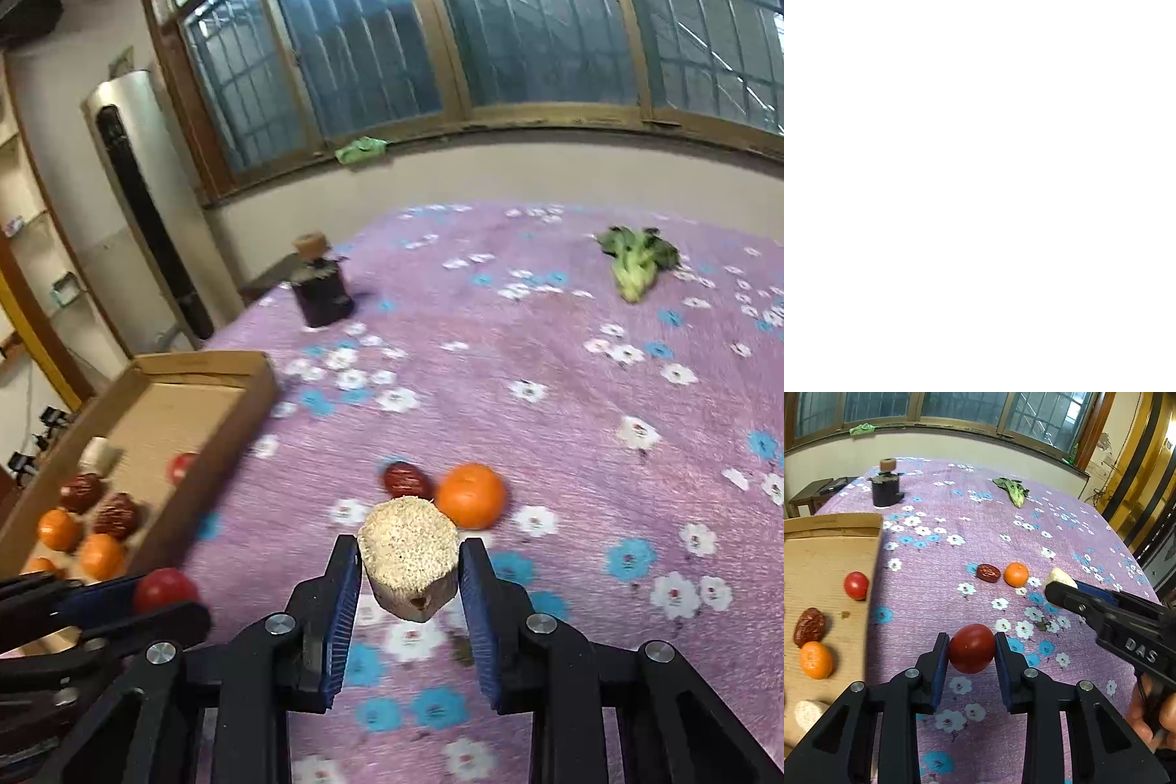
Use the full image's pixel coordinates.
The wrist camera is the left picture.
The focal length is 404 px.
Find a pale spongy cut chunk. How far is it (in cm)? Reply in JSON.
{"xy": [408, 559], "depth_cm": 11.0}
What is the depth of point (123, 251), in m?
1.521
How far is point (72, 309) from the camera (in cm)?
136.0
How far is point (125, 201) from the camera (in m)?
1.221
